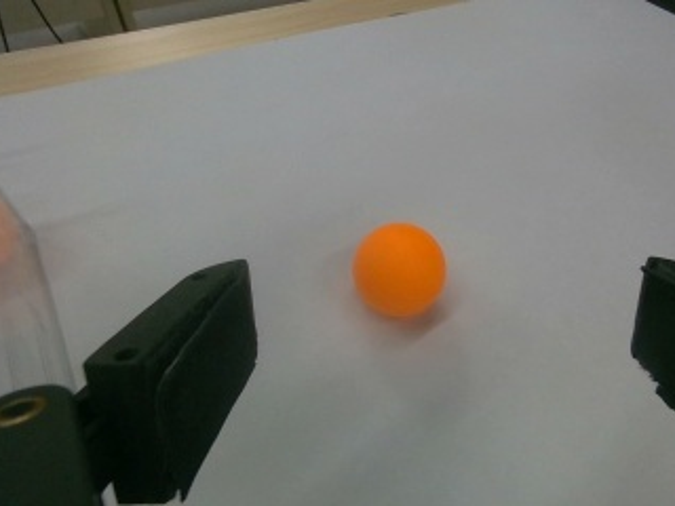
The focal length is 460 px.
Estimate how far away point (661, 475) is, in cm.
17.2
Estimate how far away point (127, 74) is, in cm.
29.9
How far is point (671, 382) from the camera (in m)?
0.076
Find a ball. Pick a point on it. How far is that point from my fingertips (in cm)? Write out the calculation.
Where the fingertips would meet: at (438, 283), depth ~ 11.4 cm
Ball: at (399, 270), depth ~ 18.2 cm
Forward = object depth - fingertip depth = 18.2 - 11.4 = 6.8 cm
Right of the fingertips ~ -0.9 cm
Down from the fingertips ~ -0.1 cm
Distance = sqrt(forward**2 + right**2 + down**2) = sqrt(6.8**2 + (-0.9)**2 + (-0.1)**2) = 6.9 cm
